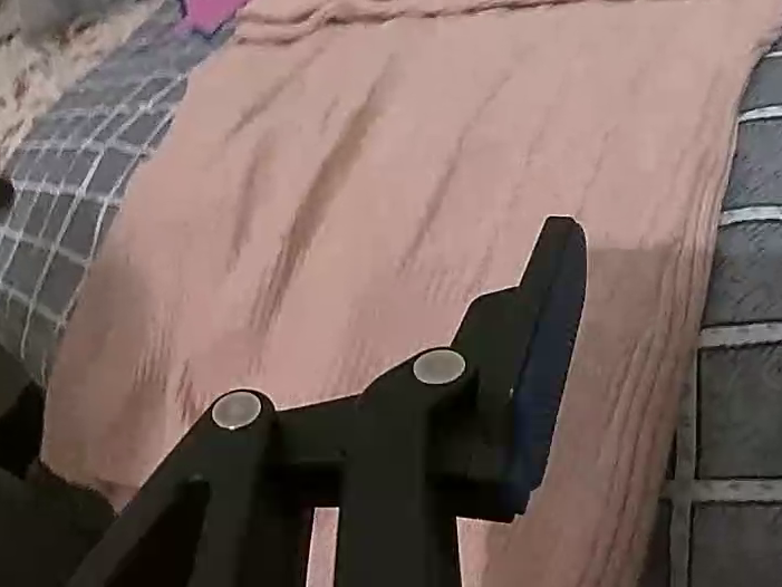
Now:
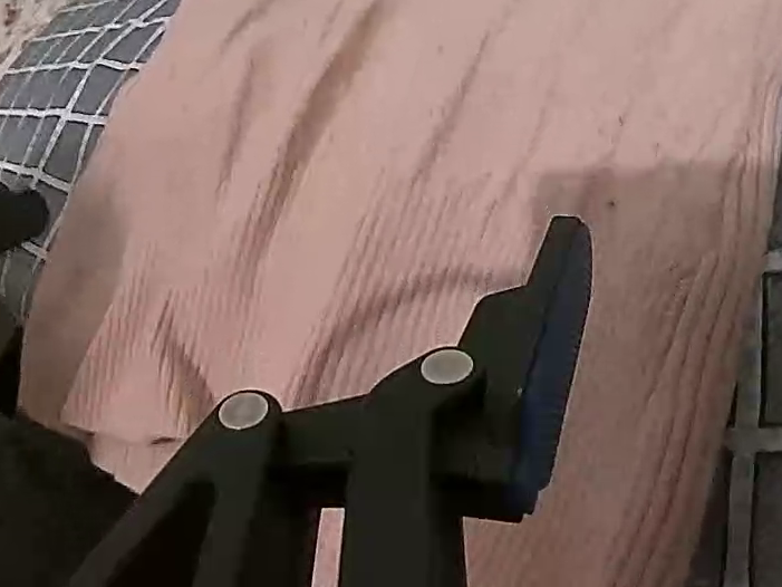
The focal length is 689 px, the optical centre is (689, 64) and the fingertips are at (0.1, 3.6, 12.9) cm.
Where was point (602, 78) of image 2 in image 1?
[566, 172]
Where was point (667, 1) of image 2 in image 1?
[626, 99]
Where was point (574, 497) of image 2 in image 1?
[538, 523]
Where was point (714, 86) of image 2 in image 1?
[661, 180]
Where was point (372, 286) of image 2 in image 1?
[366, 356]
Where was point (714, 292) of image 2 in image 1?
[654, 360]
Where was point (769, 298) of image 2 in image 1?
[702, 370]
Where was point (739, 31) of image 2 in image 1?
[686, 129]
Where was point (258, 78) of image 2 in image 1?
[262, 170]
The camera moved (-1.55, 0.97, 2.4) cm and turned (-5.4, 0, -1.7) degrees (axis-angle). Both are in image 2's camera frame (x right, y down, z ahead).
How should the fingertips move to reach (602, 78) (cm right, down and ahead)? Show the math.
Same point in image 1: (566, 172)
Lens distortion: too large to triangulate
Estimated depth ≈ 18.1 cm
Right of the camera = (x − centre x) × depth / focal length = (602 − 689) × 18.1 / 689 = -2.3 cm
Down from the camera = (y − centre y) × depth / focal length = (78 − 64) × 18.1 / 689 = 0.4 cm
From the fingertips = (right, down, depth) − fingertips = (-2.3, 0.4, 18.1) − (0.1, 3.6, 12.9) = (-2.4, -3.2, 5.2) cm
If I closed now, would that point be between the fingertips? no
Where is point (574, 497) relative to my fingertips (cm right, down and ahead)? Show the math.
Same point in image 1: (538, 523)
Lens distortion: too large to triangulate
Estimated depth ≈ 11.0 cm
Right of the camera ≈ -2.2 cm
Down from the camera ≈ 8.2 cm
From the fingertips = (right, down, depth) − fingertips = (-2.2, 8.2, 11.0) − (0.1, 3.6, 12.9) = (-2.3, 4.6, -1.9) cm
If I closed now, would that point be between the fingertips? no
